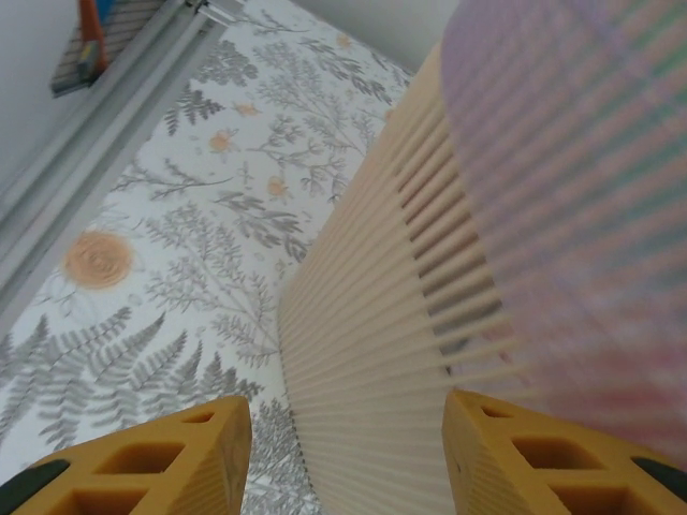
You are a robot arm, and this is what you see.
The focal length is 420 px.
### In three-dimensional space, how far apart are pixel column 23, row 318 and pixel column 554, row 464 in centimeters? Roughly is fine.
The straight-line distance between pixel column 23, row 318 and pixel column 554, row 464 is 29 cm.

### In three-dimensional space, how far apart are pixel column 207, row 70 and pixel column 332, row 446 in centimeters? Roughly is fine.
The straight-line distance between pixel column 207, row 70 and pixel column 332, row 446 is 32 cm.

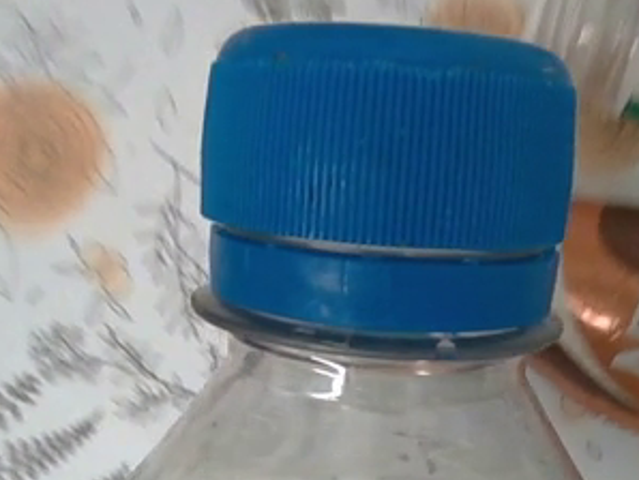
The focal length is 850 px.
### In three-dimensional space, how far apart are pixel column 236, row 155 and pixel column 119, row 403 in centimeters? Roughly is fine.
The straight-line distance between pixel column 236, row 155 and pixel column 119, row 403 is 20 cm.

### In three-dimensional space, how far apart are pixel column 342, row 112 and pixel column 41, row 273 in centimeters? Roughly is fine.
The straight-line distance between pixel column 342, row 112 and pixel column 41, row 273 is 21 cm.

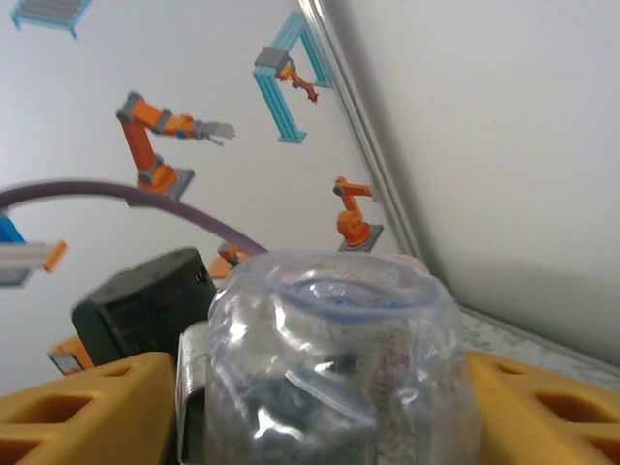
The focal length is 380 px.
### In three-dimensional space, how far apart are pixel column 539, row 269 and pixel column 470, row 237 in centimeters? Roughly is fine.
The straight-line distance between pixel column 539, row 269 and pixel column 470, row 237 is 15 cm.

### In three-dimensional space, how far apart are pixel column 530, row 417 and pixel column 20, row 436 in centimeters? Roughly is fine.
The straight-line distance between pixel column 530, row 417 and pixel column 20, row 436 is 8 cm.

